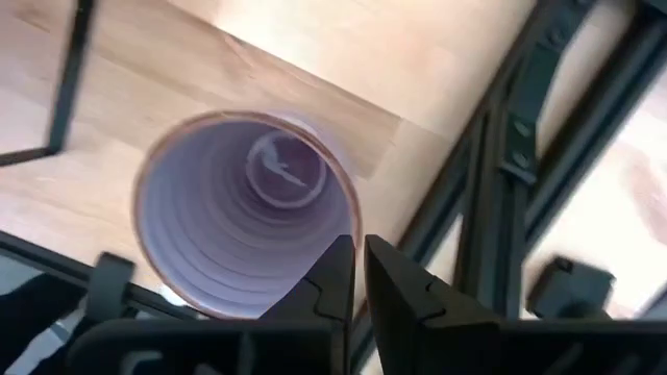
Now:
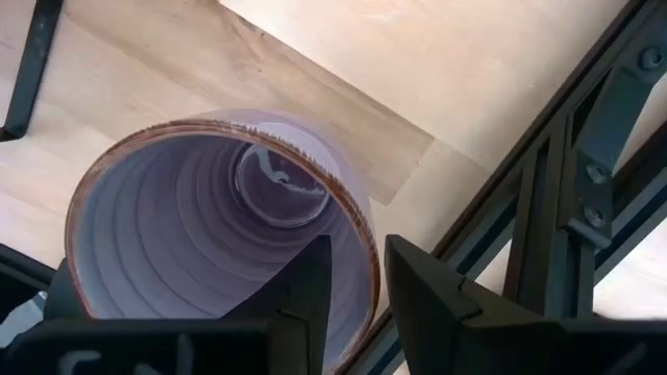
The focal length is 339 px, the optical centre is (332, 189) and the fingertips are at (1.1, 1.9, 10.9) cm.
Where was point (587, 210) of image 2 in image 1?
[515, 154]
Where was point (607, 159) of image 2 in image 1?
[530, 115]
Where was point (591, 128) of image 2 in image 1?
[517, 92]
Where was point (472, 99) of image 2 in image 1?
[427, 83]
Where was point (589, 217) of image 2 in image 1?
[517, 159]
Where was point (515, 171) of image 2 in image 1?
[468, 137]
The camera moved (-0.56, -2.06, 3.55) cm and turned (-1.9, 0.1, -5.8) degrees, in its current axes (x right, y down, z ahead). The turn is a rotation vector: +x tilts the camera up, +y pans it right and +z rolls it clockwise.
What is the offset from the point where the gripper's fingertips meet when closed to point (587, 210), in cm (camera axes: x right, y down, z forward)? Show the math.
Same point in image 1: (515, 154)
Lens distortion: small
Corrected for the turn = (515, 154) rotated by (1.9, -0.1, 5.8) degrees = (518, 161)
Disparity in x = 518 − 587 = -69 px
Pixels from centre = 518 − 332 = 186 px
Depth = (focal length × move right − pixels from centre × move ahead) / disparity = (339 × (-0.56) − 186 × 3.55) / (-69) = (-189.84 − 660.3) / (-69) = -850.14 / (-69) = 12.3 cm
Right of the camera ≈ 9.4 cm
Down from the camera ≈ 0.8 cm
From the fingertips = (right, down, depth) − fingertips = (9.4, 0.8, 12.3) − (1.1, 1.9, 10.9) = (8.3, -1.1, 1.4) cm
Is that point where the fingertips would close? no
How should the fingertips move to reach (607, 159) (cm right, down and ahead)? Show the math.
Same point in image 1: (530, 115)
Lens distortion: small
Corrected for the turn = (530, 115) rotated by (1.9, -0.1, 5.8) degrees = (538, 124)
Disparity in x = 538 − 607 = -69 px
Pixels from centre = 538 − 332 = 206 px
Depth = (focal length × move right − pixels from centre × move ahead) / disparity = (339 × (-0.56) − 206 × 3.55) / (-69) = (-189.84 − 731.3) / (-69) = -921.14 / (-69) = 13.3 cm
Right of the camera = (x − centre x) × depth / focal length = (607 − 332) × 13.3 / 339 = 10.8 cm
Down from the camera = (y − centre y) × depth / focal length = (159 − 189) × 13.3 / 339 = -1.2 cm
From the fingertips = (right, down, depth) − fingertips = (10.8, -1.2, 13.3) − (1.1, 1.9, 10.9) = (9.7, -3.1, 2.4) cm
Is that point where the fingertips would close? no
